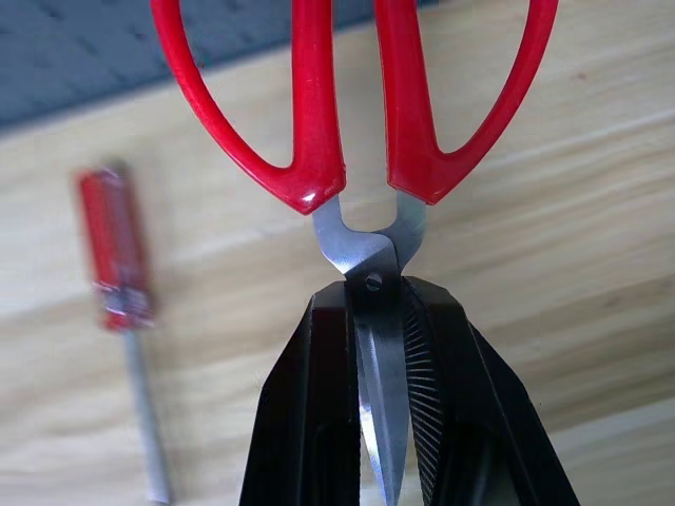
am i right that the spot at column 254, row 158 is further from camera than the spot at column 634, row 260 No
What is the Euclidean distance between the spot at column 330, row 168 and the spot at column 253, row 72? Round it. 18 cm
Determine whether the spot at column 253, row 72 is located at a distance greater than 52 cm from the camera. No
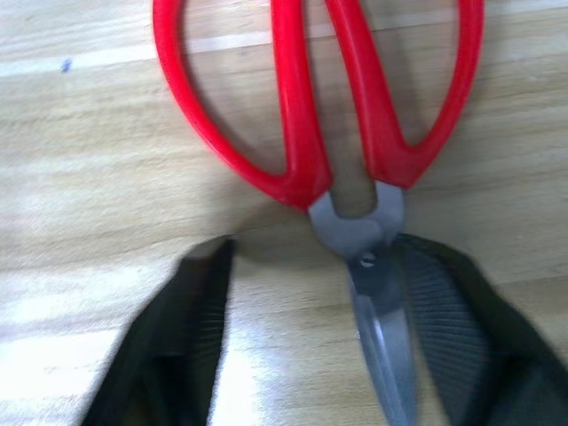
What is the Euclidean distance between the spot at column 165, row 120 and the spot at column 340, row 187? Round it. 6 cm
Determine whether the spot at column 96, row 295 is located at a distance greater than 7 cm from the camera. Yes
